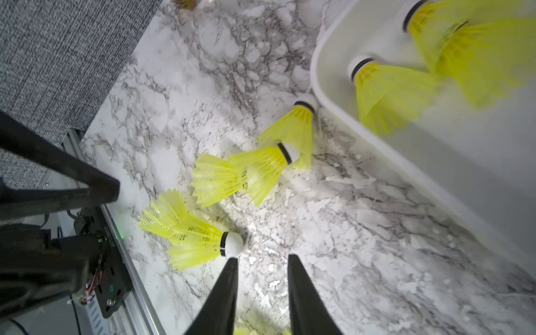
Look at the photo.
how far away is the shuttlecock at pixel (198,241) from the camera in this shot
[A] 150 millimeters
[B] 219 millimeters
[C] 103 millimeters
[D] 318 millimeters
[B] 219 millimeters
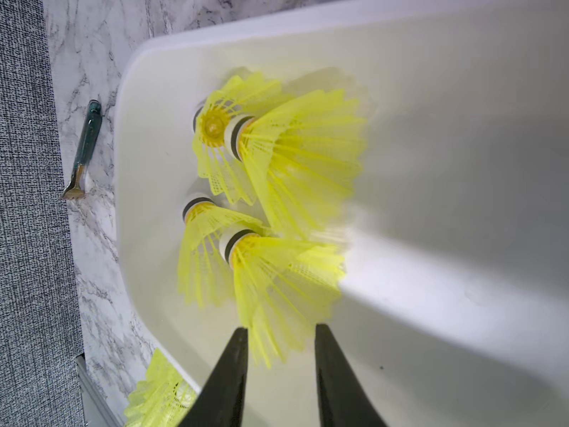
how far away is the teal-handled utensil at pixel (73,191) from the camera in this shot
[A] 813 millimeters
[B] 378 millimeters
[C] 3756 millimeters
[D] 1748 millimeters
[B] 378 millimeters
